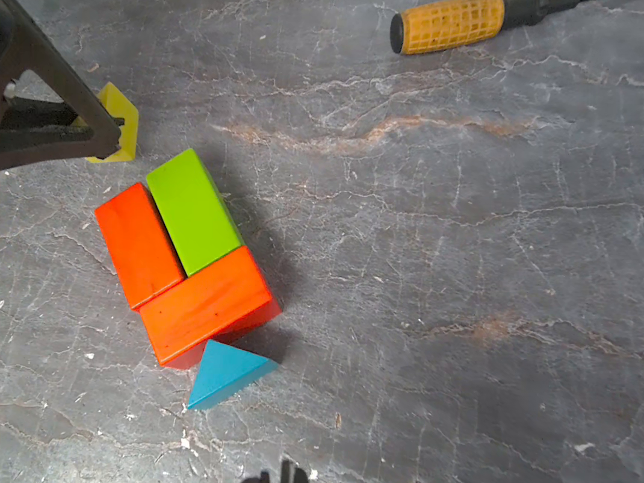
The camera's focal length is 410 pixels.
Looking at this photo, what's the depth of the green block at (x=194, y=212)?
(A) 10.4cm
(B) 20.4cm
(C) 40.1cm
B
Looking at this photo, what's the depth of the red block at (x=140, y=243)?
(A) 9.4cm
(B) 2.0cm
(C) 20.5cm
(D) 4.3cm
C
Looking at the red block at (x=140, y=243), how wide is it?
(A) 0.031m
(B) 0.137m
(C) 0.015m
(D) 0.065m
A
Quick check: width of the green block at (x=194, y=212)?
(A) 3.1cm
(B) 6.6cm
A
